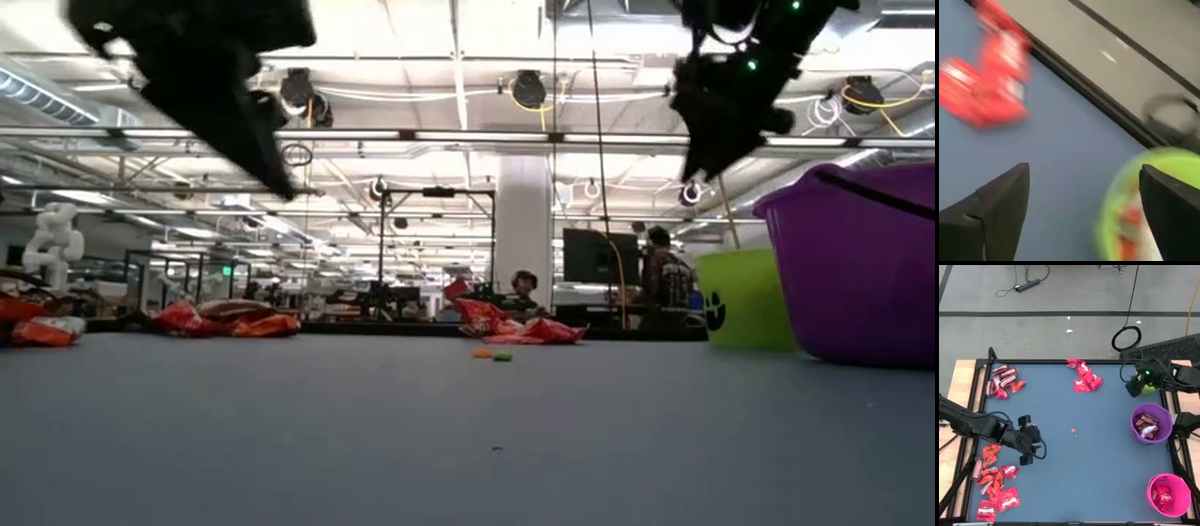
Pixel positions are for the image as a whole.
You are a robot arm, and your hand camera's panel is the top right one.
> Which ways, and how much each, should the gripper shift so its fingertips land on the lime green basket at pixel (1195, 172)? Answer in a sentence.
The displacement from the fingertips to the lime green basket at pixel (1195, 172) in the end-effector frame is 12.1 cm to the right, 6.5 cm down and 11.0 cm forward.
